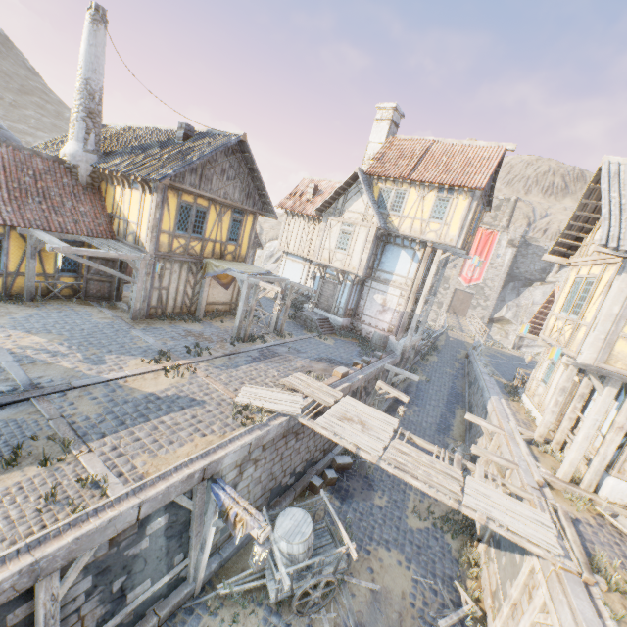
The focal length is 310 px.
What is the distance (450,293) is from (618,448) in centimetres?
4279

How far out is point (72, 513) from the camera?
17.0ft

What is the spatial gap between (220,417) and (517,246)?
50.6 metres

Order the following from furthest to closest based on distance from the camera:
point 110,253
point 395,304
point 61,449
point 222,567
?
point 395,304, point 110,253, point 222,567, point 61,449

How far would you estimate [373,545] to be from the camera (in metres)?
9.90

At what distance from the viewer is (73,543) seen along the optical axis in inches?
187

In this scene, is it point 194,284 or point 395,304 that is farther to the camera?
point 395,304

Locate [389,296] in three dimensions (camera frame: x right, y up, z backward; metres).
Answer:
(4.75, 1.07, -19.59)

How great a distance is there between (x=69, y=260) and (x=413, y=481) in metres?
15.7

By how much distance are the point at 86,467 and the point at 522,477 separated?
37.9 ft

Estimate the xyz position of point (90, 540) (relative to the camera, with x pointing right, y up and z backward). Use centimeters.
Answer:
(-354, -361, -498)

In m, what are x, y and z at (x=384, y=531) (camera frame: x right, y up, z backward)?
(2.38, -7.31, -10.51)

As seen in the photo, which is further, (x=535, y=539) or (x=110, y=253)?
(x=110, y=253)

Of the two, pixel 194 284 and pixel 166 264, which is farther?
pixel 194 284

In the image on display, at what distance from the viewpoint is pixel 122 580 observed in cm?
587

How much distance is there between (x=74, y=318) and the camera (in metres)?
12.2

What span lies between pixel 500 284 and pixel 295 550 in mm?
49653

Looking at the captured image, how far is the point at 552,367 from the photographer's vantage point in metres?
15.2

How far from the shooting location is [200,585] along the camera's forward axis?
7383mm

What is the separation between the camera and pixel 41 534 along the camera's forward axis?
468 centimetres

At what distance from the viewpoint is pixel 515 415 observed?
48.2ft

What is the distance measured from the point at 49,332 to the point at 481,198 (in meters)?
20.3

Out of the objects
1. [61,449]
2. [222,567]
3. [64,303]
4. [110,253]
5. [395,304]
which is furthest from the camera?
[395,304]
